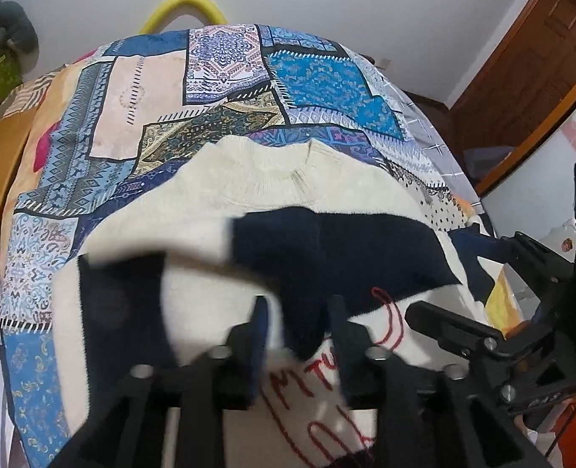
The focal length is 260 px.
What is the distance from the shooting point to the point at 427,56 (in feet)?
4.54

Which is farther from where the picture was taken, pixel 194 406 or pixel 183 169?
pixel 183 169

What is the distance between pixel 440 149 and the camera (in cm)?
53.2

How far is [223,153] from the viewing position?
0.795 feet

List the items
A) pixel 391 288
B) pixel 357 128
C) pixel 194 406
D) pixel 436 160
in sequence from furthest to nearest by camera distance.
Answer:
pixel 436 160 > pixel 357 128 > pixel 391 288 > pixel 194 406

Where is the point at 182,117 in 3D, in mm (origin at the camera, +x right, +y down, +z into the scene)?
(-188, -207, 400)

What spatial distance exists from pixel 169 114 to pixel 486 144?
2.16 metres

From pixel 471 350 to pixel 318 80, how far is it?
0.55m

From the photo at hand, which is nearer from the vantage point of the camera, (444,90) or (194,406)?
(194,406)

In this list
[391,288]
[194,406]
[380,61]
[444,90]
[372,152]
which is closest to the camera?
[194,406]

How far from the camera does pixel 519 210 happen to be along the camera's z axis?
3.056 feet

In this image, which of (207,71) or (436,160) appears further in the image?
(436,160)

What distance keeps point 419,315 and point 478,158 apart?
6.108 ft

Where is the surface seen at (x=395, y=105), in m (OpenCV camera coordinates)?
(0.261, -0.320, 0.545)

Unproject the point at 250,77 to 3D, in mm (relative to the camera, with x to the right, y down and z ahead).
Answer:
(-77, -310, 445)

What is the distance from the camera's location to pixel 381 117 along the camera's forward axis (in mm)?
481

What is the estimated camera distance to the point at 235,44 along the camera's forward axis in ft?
1.50

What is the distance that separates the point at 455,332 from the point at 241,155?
0.23m

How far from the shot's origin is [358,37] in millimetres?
1220

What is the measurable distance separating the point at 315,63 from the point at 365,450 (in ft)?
2.15

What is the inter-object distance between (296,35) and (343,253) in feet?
1.95

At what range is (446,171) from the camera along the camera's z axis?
51.3cm

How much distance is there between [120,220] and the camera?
208 millimetres
